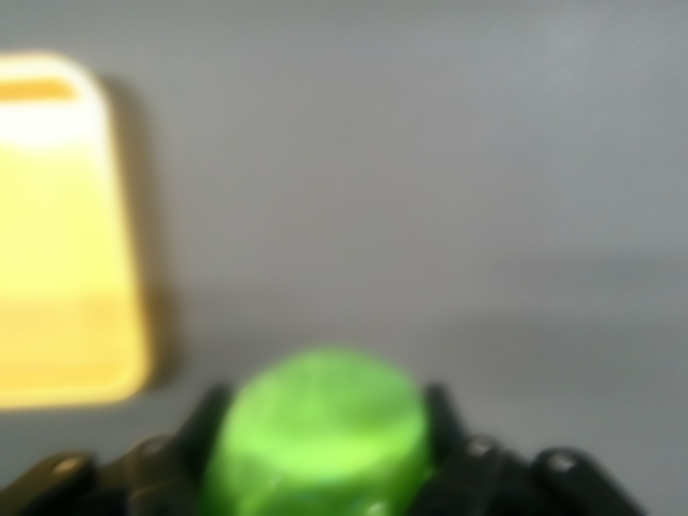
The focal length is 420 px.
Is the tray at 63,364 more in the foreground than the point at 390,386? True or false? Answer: False
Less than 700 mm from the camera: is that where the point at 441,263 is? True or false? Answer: True
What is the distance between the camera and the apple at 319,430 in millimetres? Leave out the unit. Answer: 115
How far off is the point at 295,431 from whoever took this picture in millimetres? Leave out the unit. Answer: 115
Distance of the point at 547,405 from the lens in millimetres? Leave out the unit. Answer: 370
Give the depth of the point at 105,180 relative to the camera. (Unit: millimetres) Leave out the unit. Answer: 300
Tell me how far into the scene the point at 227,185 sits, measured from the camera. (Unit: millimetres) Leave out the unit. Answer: 329
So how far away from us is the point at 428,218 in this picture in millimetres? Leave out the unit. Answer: 335
